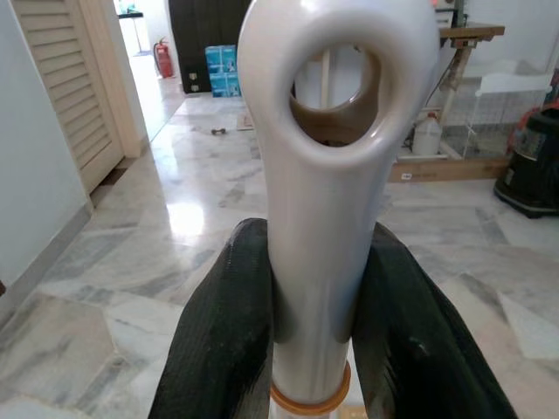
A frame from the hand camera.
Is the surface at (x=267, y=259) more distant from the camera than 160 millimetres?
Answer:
Nope
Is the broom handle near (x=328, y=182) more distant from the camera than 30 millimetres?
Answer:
Yep
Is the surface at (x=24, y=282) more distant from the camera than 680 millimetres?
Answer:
Yep
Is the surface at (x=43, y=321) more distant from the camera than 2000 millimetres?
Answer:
Nope
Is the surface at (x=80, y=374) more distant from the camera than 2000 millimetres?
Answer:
Nope
